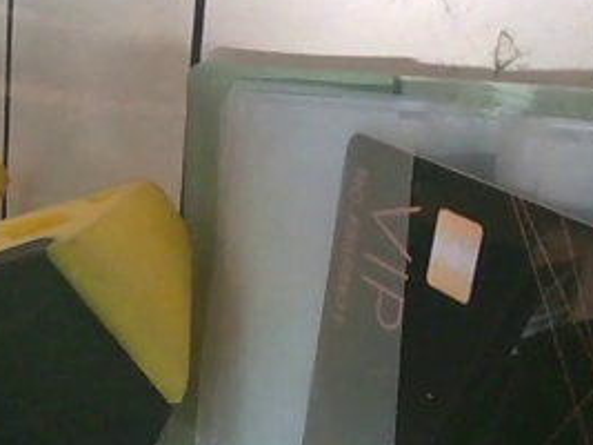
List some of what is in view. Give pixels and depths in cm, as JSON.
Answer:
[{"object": "black credit card", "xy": [487, 414], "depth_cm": 11.8}]

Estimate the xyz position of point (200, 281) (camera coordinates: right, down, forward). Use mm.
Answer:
(-19, 12, 183)

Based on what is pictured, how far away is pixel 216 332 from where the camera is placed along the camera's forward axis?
17.8 centimetres

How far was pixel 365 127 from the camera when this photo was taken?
0.141 m

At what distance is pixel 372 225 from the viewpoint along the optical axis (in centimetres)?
14.0

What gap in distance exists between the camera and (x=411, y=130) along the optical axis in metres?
0.133

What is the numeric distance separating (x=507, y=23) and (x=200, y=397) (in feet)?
0.332

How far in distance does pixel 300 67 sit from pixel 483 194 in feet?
0.170

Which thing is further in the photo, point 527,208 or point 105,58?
point 105,58

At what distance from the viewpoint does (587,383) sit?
10.5cm

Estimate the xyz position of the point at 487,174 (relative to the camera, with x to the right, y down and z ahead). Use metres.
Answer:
(0.027, -0.007, 0.121)

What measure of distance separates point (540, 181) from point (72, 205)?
83 millimetres

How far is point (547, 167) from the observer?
113 millimetres

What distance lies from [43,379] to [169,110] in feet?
0.256

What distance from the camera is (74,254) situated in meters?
0.137

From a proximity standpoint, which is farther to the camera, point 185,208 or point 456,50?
point 185,208

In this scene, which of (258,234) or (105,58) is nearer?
(258,234)

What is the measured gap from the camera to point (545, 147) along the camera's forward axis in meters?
0.113
